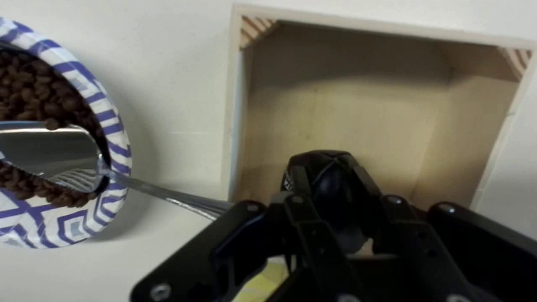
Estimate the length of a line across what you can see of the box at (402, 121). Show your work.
Actual size ≈ 13.3 cm
Endpoints: (226, 101), (505, 133)
Size in pixels = sqrt((505 - 226)^2 + (133 - 101)^2) = 281 px
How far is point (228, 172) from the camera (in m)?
0.16
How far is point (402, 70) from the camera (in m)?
0.19
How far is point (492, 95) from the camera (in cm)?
15.5
